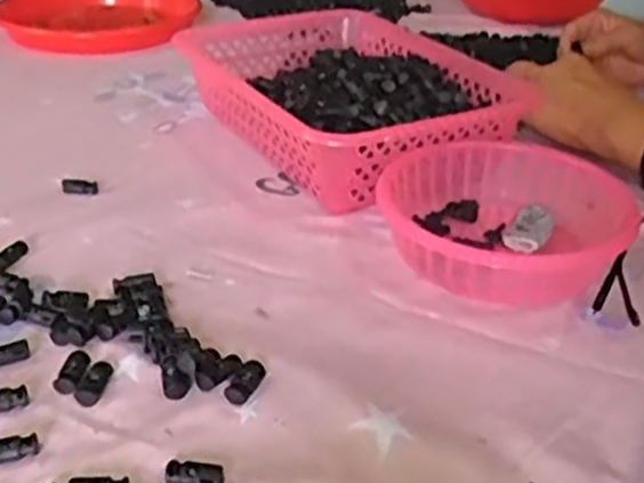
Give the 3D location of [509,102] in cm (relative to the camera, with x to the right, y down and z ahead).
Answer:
(14.6, -10.8, 65.7)

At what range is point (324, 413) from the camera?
44.3cm

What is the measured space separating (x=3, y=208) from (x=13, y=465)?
27.5 cm

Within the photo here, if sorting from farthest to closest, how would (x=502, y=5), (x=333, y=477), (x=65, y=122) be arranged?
(x=502, y=5), (x=65, y=122), (x=333, y=477)

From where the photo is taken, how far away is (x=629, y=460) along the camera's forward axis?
0.427m

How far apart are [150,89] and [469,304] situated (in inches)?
18.09

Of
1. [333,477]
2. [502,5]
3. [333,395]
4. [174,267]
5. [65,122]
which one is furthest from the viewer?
[502,5]

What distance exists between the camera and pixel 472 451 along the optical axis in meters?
0.422

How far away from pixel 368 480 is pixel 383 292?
160mm

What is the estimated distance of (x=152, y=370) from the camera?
18.41 inches

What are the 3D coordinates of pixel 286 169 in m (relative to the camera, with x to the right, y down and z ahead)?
(-0.029, -0.058, 0.680)

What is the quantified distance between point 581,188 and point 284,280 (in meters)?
0.222

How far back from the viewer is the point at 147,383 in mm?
460

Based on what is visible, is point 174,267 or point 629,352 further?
point 174,267

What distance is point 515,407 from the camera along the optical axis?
45.3cm

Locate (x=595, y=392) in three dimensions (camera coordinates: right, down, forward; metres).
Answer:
(0.150, 0.083, 0.464)

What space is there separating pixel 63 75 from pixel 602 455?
66.7 cm

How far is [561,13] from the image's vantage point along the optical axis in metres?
1.036

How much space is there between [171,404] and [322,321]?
10.9 cm

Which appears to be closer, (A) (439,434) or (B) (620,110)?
(A) (439,434)

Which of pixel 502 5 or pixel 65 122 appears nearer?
pixel 65 122

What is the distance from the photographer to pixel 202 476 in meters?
0.400

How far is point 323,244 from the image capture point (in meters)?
0.587
